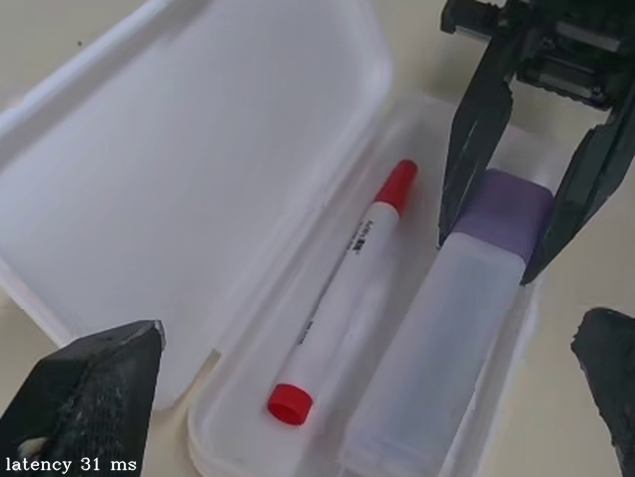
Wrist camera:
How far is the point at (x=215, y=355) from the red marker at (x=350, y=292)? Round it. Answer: It comes to 6 centimetres.
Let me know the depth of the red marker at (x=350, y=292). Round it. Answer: That's 23 centimetres.
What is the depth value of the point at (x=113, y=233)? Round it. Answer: Estimated at 17 centimetres.
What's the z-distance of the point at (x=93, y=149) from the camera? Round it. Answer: 16 centimetres.
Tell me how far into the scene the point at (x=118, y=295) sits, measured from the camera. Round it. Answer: Somewhere near 17 centimetres.
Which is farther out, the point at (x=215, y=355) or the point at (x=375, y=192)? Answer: The point at (x=375, y=192) sits farther back.
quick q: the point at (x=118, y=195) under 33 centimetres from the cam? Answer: Yep.
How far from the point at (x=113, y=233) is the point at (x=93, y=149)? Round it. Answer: roughly 2 centimetres
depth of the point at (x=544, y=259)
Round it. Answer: It's 19 centimetres away.
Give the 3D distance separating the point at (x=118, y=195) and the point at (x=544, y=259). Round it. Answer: Looks like 13 centimetres.
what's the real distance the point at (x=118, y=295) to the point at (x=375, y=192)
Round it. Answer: Estimated: 13 centimetres.
